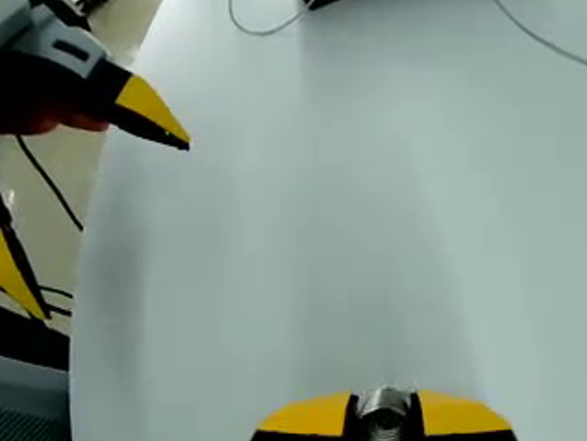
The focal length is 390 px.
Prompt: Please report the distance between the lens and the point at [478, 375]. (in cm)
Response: 16 cm.

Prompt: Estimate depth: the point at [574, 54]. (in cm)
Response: 22 cm.

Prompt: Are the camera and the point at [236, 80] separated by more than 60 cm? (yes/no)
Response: No.

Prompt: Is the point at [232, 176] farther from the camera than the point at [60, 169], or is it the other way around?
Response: The point at [60, 169].

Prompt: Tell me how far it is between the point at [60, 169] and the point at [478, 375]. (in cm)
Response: 221 cm.

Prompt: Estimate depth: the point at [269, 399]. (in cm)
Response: 19 cm.

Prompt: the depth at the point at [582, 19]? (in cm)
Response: 24 cm.

